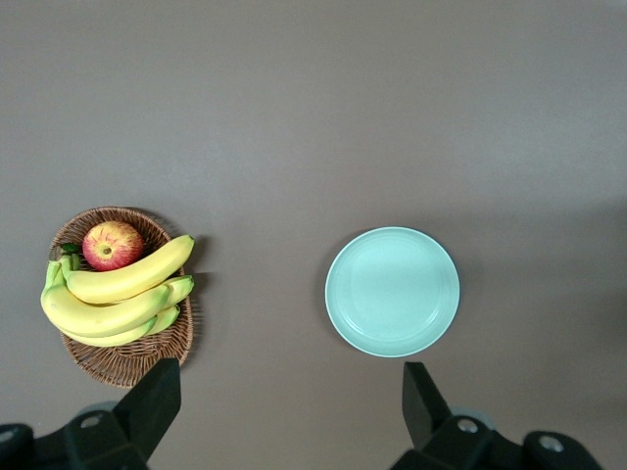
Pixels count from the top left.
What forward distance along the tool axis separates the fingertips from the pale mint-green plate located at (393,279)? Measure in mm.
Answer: Something like 415 mm.
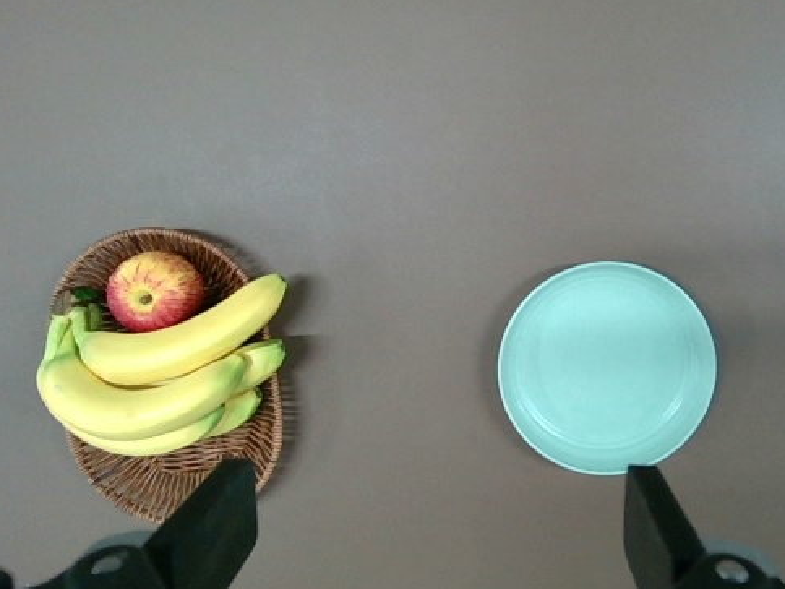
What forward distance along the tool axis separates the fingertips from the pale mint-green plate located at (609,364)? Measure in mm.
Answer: Something like 425 mm.
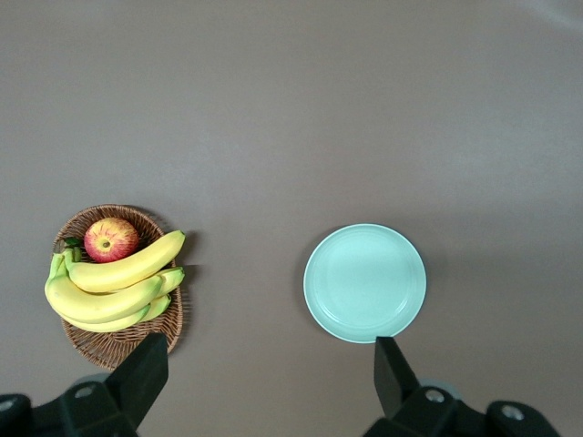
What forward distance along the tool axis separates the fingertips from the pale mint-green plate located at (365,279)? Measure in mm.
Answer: Something like 425 mm.
